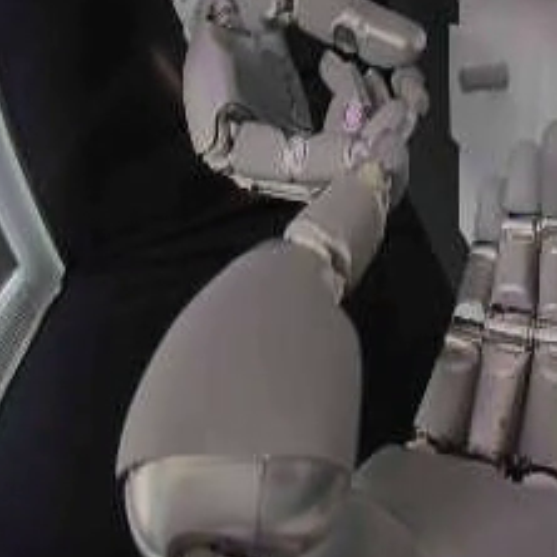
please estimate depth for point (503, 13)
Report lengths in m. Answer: 0.19
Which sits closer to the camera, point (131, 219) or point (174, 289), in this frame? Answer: point (174, 289)
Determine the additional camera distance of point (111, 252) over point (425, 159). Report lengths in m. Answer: 1.22
